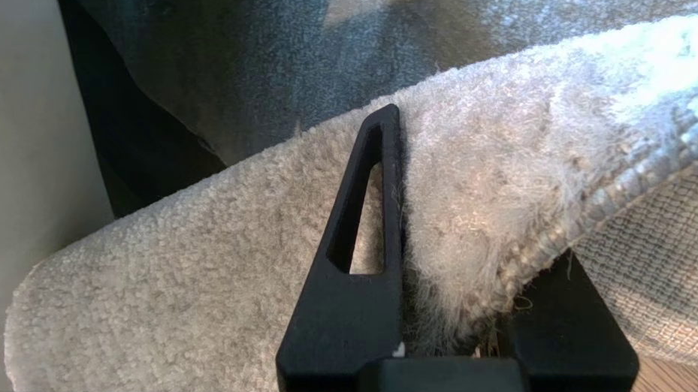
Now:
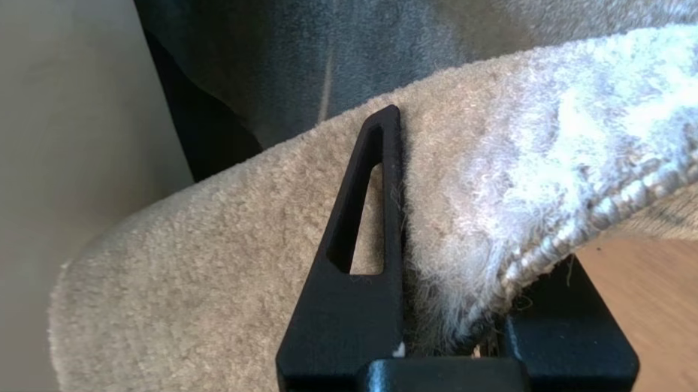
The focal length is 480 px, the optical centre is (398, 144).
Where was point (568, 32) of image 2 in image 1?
hidden
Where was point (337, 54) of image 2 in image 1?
[313, 99]
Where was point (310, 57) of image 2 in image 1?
[281, 95]
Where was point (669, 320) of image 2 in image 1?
out of view
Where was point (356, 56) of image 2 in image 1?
[335, 106]
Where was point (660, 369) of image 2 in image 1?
out of view
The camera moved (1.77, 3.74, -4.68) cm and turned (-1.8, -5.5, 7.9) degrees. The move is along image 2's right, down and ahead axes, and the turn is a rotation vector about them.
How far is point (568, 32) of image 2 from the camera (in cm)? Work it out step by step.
Same point in image 1: hidden, so can't triangulate
Depth ≈ 26.0 cm
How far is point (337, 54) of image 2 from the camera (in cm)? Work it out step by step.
Same point in image 1: (313, 99)
Lens distortion: small
Without the rotation = (313, 99) rotated by (1.8, 5.5, -7.9) degrees = (353, 93)
Shift in y = 93 − 54 = 39 px
Pixels from centre = 93 − 144 = -51 px
Depth = (focal length × move down − pixels from centre × move ahead) / shift = (480 × 3.74 − (-51) × (-4.68)) / 39 = (1795.2 − 238.68) / 39 = 1556.52 / 39 = 39.9 cm
